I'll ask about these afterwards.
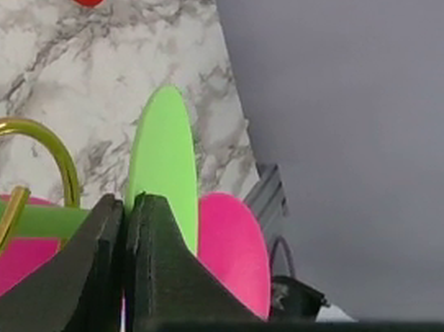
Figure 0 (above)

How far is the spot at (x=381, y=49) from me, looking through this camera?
It's about 82.9 cm away.
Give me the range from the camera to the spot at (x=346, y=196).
Estimated at 95.8 cm.
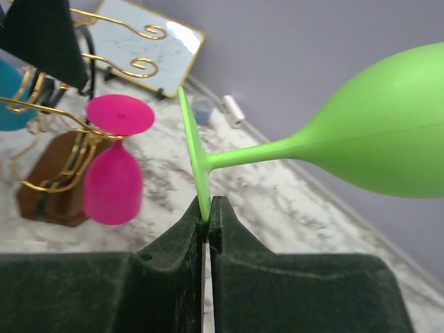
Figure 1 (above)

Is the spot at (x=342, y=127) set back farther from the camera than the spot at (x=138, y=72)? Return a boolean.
false
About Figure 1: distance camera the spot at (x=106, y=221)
40.1 cm or so.
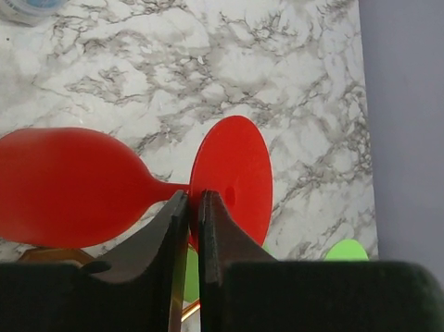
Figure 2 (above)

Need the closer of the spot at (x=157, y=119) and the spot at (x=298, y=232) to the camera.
The spot at (x=157, y=119), by the look of it.
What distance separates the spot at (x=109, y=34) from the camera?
Somewhere near 39.3 cm.
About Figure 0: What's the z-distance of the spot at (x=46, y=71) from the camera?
55.2 cm, roughly.
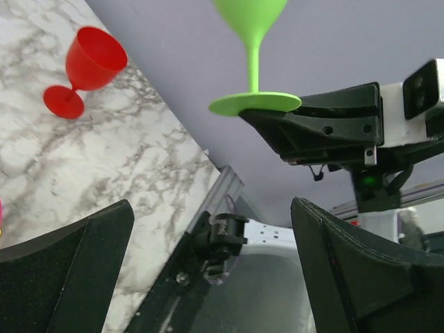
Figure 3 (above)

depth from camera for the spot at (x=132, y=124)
The spot at (x=132, y=124) sits about 64.2 cm away.
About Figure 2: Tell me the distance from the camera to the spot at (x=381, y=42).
Approximately 83.7 cm.
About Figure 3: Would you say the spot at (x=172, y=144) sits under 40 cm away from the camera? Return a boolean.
false
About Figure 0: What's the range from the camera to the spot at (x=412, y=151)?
The depth is 88.1 cm.
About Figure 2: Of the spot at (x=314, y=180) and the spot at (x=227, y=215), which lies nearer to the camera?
The spot at (x=227, y=215) is in front.
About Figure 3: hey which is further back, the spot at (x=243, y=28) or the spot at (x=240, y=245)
Farther: the spot at (x=240, y=245)
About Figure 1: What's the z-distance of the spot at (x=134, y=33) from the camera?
It's roughly 78.7 cm from the lens.
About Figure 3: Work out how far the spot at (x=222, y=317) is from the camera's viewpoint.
About 62.9 cm.
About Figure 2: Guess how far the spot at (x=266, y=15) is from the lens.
Looks like 58.4 cm.
